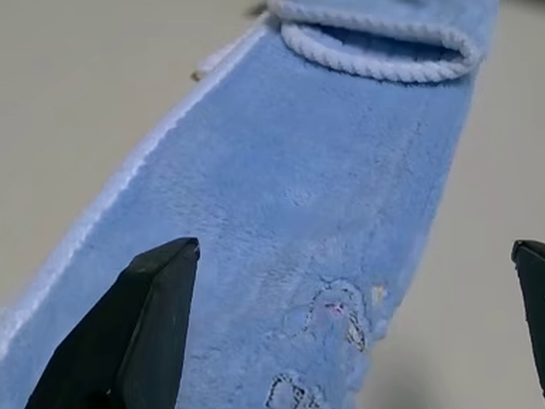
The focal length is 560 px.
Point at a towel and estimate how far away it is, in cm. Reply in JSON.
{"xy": [301, 161], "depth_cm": 22.0}
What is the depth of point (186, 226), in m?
0.192
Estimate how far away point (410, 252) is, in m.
0.202
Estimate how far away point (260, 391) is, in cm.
15.8
